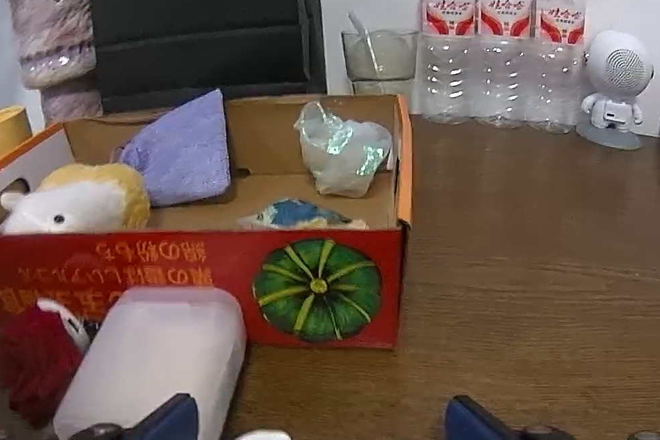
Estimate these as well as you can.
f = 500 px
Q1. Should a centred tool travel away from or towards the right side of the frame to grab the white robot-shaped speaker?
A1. towards

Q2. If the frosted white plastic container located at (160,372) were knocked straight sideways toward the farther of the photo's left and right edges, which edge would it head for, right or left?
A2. right

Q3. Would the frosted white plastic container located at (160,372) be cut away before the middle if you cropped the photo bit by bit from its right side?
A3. no

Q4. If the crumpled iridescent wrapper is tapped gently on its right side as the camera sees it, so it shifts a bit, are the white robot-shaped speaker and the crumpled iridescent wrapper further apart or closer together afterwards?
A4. further apart

